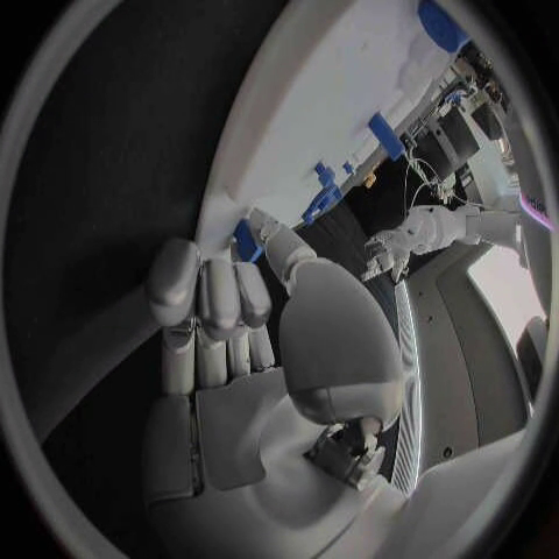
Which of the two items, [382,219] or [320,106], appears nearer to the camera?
[320,106]

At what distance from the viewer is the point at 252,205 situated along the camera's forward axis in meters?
0.12

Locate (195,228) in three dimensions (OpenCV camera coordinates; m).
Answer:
(-0.055, -0.027, 0.098)

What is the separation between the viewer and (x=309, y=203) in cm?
25.0

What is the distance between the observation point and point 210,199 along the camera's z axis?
7.8 cm

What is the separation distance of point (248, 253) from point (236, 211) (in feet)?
0.10

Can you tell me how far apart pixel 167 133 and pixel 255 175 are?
0.134 feet

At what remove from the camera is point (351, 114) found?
0.07 meters

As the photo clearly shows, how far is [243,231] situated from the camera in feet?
0.40

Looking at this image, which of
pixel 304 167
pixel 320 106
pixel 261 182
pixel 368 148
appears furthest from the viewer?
pixel 368 148

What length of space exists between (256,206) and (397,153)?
132 mm

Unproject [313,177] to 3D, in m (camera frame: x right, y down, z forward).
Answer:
(0.036, -0.076, 0.132)

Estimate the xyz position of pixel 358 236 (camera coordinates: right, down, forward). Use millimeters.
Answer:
(1182, -476, 2028)

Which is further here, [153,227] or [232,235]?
[232,235]

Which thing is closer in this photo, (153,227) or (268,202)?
(153,227)

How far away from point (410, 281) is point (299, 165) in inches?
128.89

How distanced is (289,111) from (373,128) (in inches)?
4.49

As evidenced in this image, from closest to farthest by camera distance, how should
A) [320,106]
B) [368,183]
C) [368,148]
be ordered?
[320,106] → [368,148] → [368,183]

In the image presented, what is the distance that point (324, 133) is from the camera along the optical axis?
0.245ft

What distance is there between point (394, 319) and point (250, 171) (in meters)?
2.51

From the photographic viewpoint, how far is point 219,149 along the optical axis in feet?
0.20

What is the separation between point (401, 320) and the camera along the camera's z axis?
1.93 m

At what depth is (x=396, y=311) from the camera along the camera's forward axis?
6.780 feet
